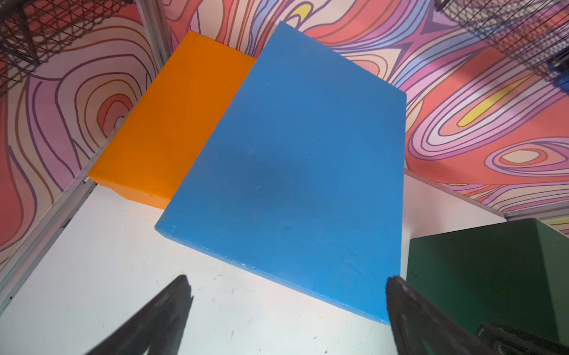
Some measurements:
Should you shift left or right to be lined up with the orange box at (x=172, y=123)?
left
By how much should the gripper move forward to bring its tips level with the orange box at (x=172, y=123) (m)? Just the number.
0.275
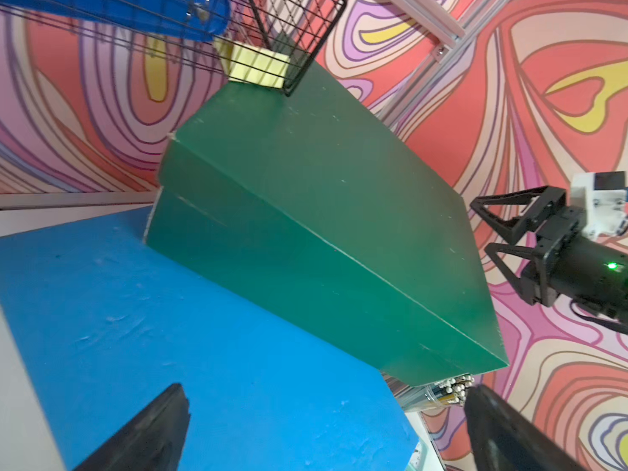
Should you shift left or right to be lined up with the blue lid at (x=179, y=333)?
left
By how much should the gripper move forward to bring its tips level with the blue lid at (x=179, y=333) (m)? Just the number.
0.111
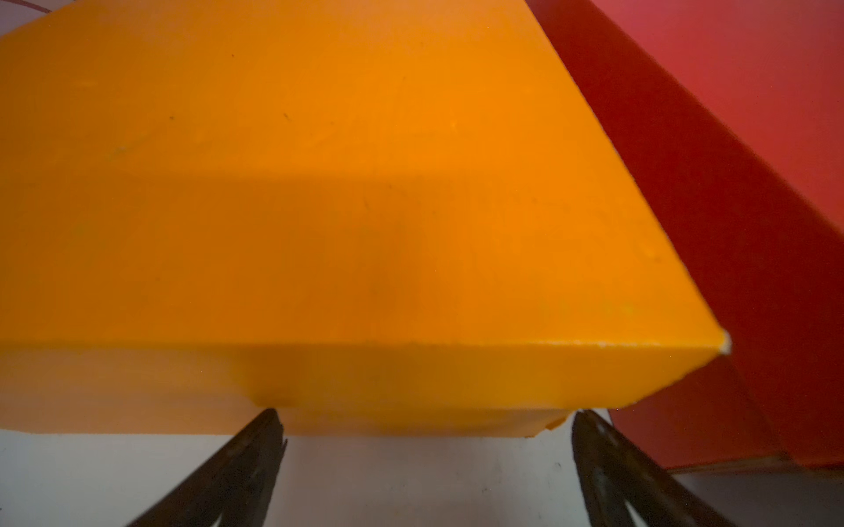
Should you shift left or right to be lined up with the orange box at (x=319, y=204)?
left
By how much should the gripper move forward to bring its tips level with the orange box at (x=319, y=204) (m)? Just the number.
0.013
